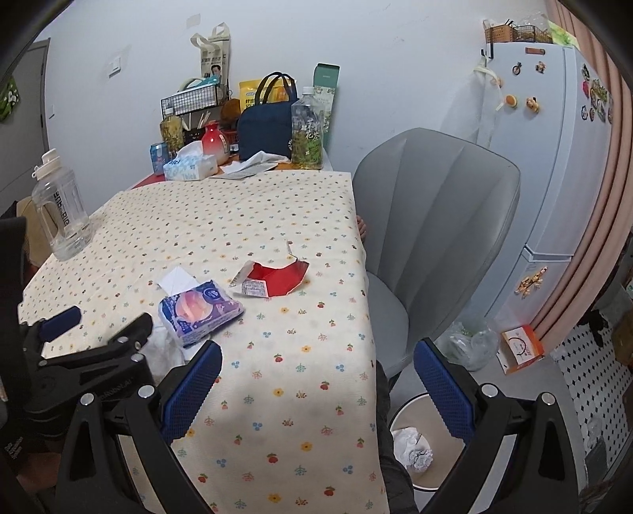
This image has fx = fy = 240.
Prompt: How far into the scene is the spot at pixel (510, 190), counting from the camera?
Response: Roughly 0.34 m.

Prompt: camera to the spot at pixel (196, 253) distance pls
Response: It's 0.32 m away.

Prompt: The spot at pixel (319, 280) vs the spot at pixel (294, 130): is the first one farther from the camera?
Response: No.

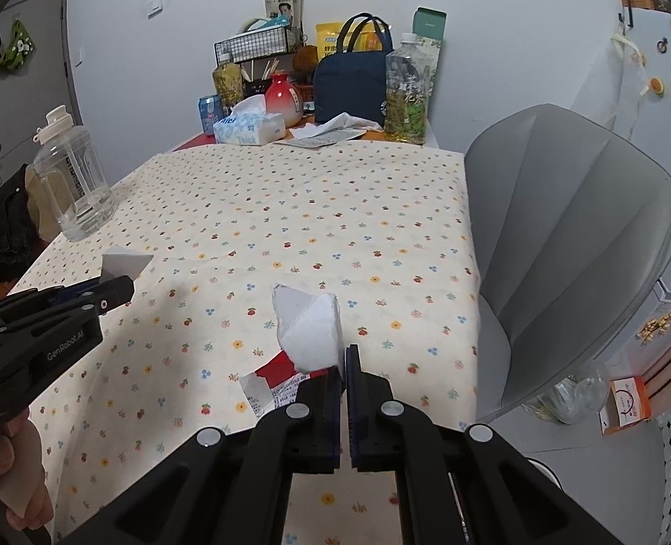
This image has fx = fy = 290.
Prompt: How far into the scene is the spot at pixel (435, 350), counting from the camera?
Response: Roughly 0.19 m.

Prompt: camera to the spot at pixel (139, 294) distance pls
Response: It's 0.25 m away.

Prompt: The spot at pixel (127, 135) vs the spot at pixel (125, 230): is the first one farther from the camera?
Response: Yes.

